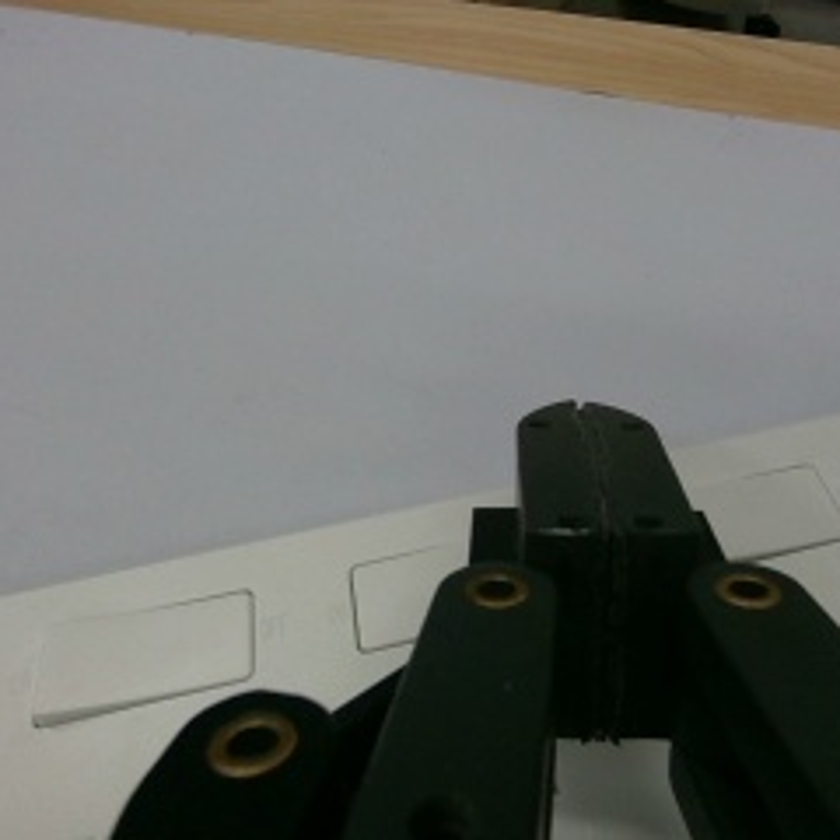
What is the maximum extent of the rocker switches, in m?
0.030

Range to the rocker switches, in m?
0.105

